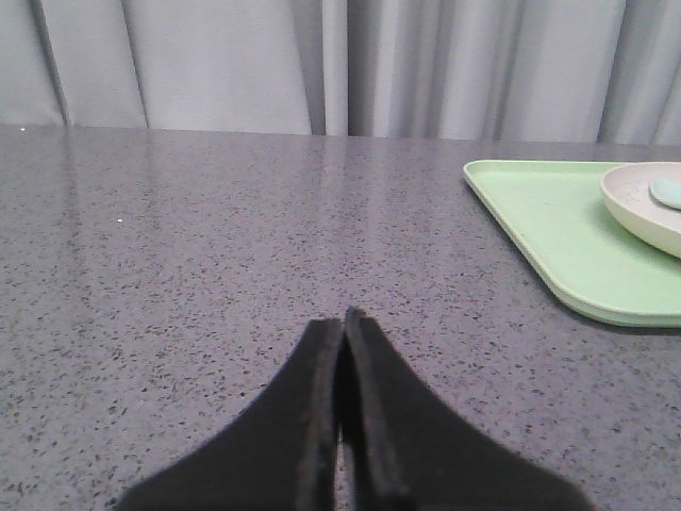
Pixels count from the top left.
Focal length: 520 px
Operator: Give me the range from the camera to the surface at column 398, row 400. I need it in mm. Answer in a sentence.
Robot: The surface at column 398, row 400 has a depth from the camera of 81 millimeters.
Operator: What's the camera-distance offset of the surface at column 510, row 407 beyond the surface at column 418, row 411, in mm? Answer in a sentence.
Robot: From the viewpoint, the surface at column 510, row 407 is farther than the surface at column 418, row 411 by approximately 139 millimeters.
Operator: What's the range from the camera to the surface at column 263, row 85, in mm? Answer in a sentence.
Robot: The scene depth at the surface at column 263, row 85 is 606 millimeters.
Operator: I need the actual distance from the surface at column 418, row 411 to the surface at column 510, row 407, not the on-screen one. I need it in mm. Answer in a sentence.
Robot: The surface at column 418, row 411 and the surface at column 510, row 407 are 158 millimeters apart.
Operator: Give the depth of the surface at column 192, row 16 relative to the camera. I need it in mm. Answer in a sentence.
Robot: The surface at column 192, row 16 is at a depth of 577 millimeters.
